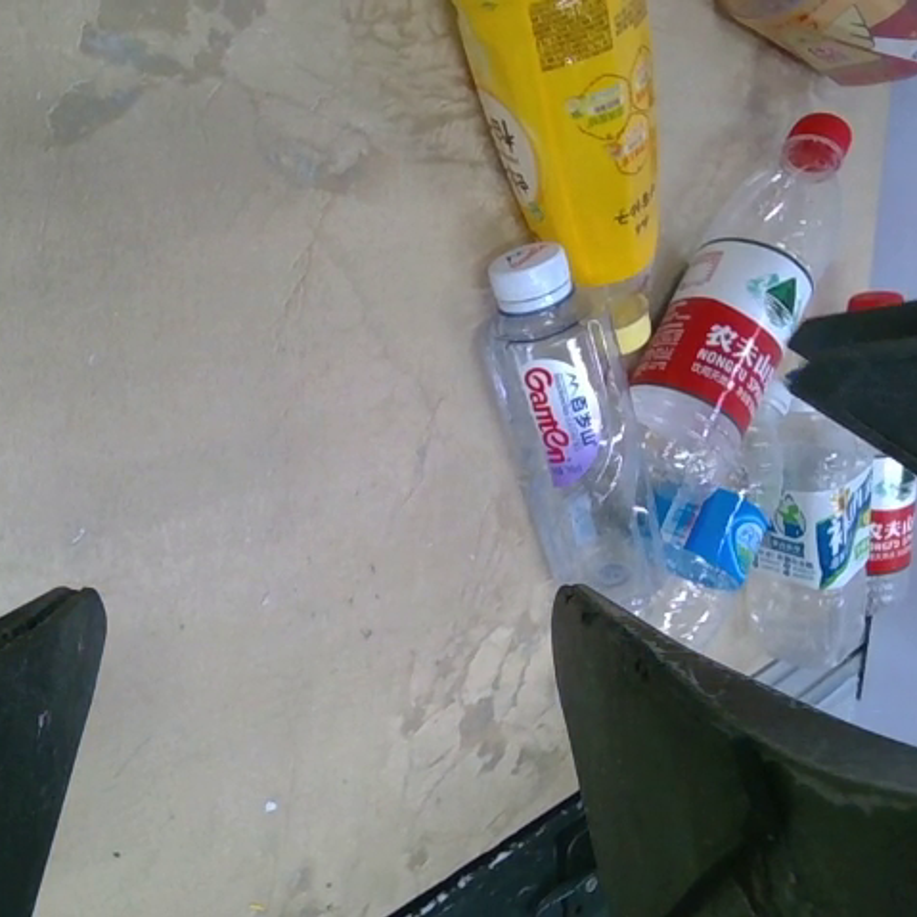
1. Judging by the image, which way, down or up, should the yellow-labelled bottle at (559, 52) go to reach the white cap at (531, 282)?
down
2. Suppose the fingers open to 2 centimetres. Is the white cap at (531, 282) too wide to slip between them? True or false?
true
